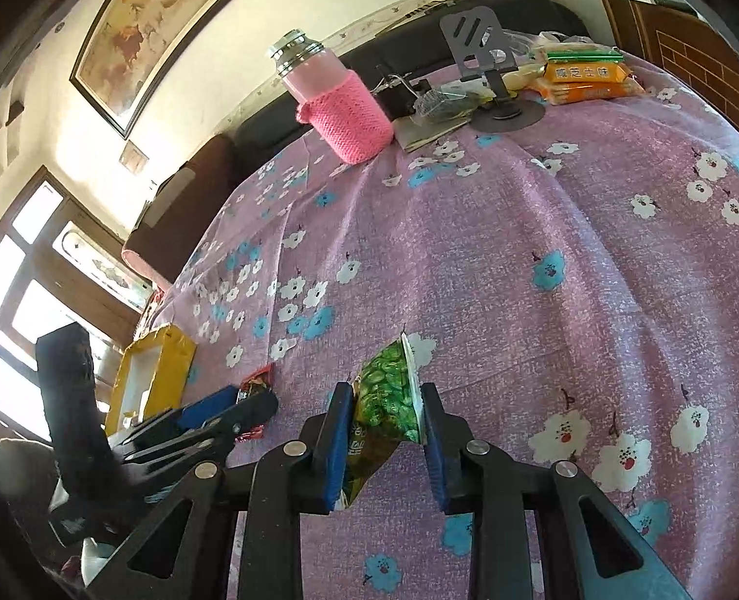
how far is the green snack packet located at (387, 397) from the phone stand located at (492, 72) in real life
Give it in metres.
about 0.298 m
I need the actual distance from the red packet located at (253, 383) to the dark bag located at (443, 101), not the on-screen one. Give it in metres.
about 0.320 m
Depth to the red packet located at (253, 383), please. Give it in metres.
about 0.204 m
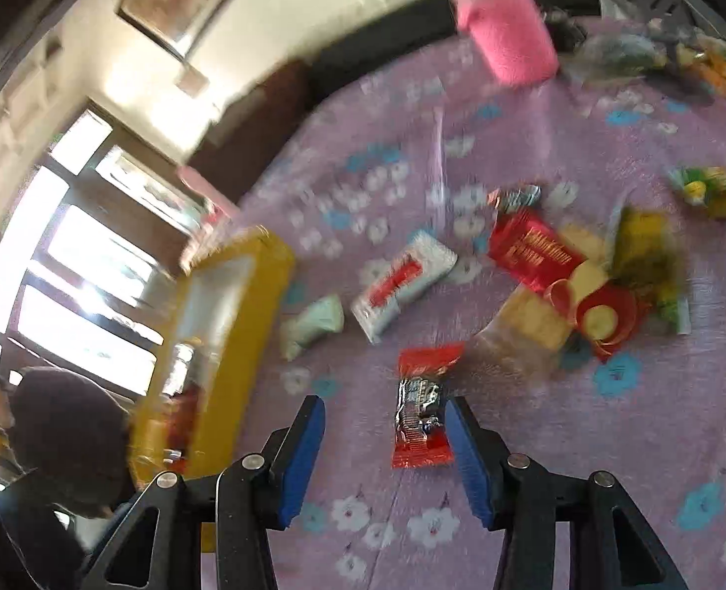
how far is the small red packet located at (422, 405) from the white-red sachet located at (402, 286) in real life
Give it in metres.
about 0.073 m
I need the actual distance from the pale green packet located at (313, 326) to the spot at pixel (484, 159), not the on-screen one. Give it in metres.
about 0.176 m
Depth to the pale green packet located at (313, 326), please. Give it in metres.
about 0.206 m
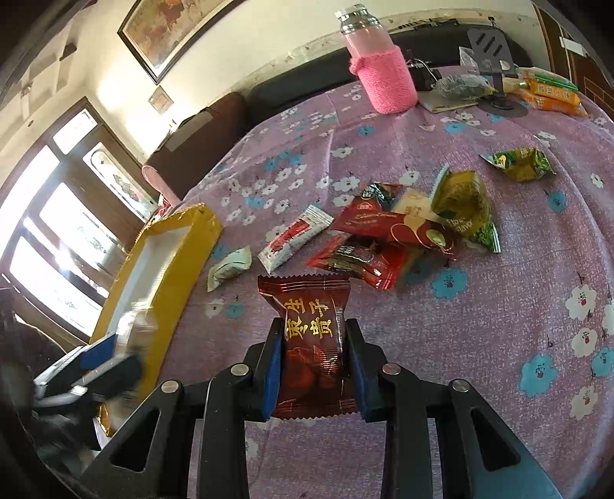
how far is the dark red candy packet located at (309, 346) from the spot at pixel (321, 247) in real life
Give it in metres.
about 0.105 m
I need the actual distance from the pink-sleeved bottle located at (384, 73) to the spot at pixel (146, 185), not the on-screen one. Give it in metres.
about 3.447 m
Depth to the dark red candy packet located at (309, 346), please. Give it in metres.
about 0.097 m
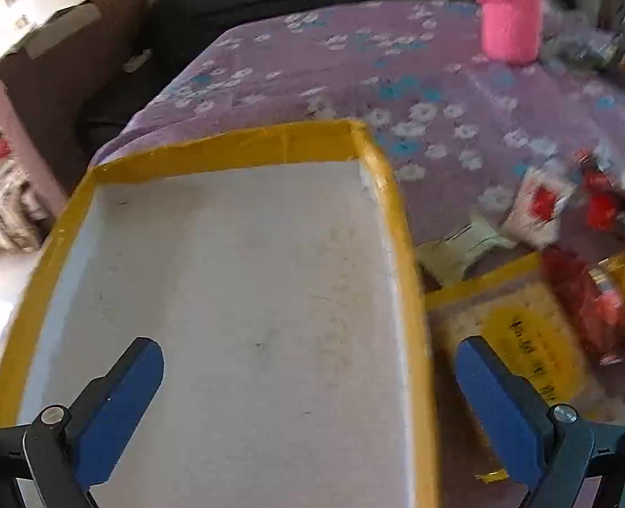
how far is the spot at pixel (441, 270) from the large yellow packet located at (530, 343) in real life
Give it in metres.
about 0.061 m
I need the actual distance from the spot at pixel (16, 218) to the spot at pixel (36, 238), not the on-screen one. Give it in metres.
about 0.137 m
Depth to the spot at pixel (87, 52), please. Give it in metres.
about 0.970 m
